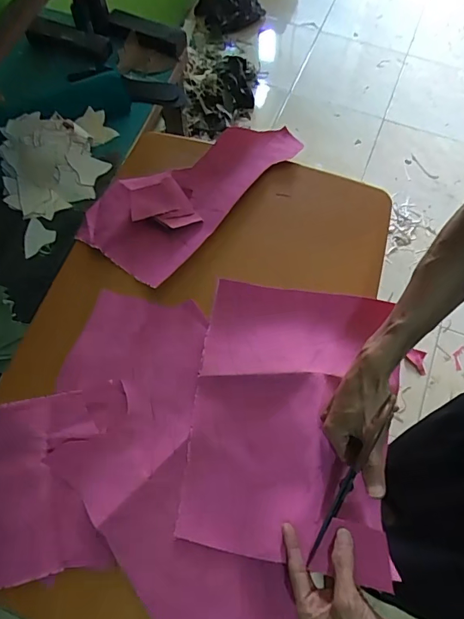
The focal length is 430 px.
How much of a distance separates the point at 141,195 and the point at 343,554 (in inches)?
23.11

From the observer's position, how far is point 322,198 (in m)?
0.743

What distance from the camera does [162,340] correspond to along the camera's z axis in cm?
63.0

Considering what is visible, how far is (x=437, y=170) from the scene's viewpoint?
166.6cm

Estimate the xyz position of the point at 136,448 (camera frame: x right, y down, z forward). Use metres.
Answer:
(-0.127, 0.184, 0.569)

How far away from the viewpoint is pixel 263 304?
64.6cm

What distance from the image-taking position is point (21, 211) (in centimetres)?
84.9

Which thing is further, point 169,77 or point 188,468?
point 169,77

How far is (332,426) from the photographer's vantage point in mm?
494

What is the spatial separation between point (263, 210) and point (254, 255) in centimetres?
7.9

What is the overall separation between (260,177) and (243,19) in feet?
5.525

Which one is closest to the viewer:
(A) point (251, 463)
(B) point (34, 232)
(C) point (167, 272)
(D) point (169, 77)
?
(A) point (251, 463)

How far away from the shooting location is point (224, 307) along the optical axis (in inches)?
25.13

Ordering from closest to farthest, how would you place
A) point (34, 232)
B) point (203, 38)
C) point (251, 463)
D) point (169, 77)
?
point (251, 463) → point (34, 232) → point (169, 77) → point (203, 38)

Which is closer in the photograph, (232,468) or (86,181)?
(232,468)

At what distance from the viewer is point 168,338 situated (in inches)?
24.82

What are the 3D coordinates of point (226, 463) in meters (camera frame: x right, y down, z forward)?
(-0.007, 0.198, 0.551)

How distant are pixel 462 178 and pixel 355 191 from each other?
1.189 m

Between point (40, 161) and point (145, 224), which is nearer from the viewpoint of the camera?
point (145, 224)

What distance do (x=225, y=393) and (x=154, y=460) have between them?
0.126 metres

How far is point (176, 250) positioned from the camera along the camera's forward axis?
2.287 feet

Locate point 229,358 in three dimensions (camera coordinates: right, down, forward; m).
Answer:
(-0.004, 0.069, 0.610)

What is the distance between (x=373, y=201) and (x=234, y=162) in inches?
9.76
